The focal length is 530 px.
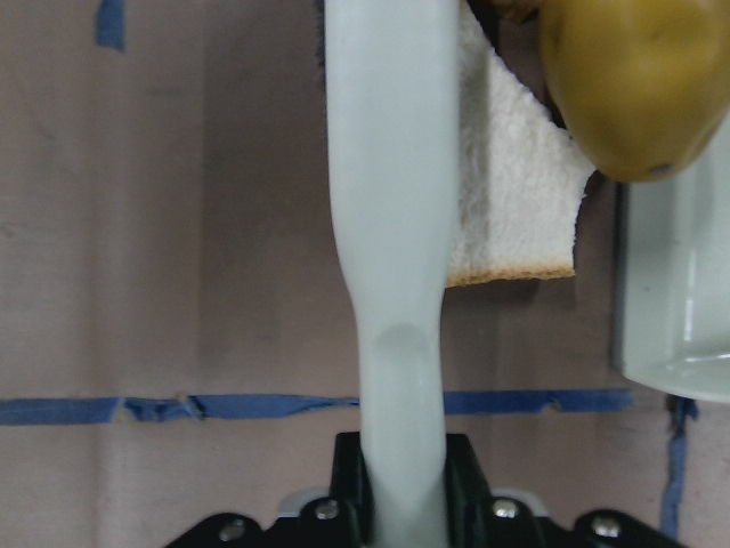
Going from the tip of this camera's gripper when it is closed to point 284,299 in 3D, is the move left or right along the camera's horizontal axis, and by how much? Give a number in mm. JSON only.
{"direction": "left", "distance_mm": 45}

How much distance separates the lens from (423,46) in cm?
14.6

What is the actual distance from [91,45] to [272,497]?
0.185 m

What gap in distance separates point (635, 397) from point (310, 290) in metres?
0.152

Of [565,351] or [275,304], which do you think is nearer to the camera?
[275,304]

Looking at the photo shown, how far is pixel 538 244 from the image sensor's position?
201mm

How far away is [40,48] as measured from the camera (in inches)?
7.43

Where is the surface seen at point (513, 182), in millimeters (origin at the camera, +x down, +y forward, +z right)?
(-35, 197, 54)

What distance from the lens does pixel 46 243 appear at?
19.4cm

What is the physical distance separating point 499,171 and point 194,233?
0.116 meters

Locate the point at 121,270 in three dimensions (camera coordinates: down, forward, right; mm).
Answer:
(-2, 198, -92)

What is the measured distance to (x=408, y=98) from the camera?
0.146 meters

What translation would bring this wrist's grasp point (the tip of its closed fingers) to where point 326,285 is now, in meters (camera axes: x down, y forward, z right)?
(-0.054, 0.049, -0.029)

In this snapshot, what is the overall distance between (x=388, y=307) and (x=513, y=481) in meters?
0.129

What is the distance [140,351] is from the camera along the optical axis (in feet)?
0.660

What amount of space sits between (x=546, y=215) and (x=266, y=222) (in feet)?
0.350

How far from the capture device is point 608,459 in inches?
9.26

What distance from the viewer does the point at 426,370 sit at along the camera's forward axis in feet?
0.477

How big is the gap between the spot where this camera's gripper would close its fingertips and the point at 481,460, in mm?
78

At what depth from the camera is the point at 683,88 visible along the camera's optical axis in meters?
0.163

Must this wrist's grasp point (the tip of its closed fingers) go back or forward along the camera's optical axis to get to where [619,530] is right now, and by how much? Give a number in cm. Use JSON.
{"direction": "back", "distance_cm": 5.7}

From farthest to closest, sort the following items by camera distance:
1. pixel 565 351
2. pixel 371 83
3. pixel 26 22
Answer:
pixel 565 351 > pixel 26 22 > pixel 371 83

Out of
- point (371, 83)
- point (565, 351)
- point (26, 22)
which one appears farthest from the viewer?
point (565, 351)

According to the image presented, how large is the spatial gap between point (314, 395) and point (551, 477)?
11.1 cm

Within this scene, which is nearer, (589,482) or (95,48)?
(95,48)

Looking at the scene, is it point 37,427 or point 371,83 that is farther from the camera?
point 37,427

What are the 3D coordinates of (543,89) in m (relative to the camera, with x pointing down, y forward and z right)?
(-0.077, 0.218, 0.072)
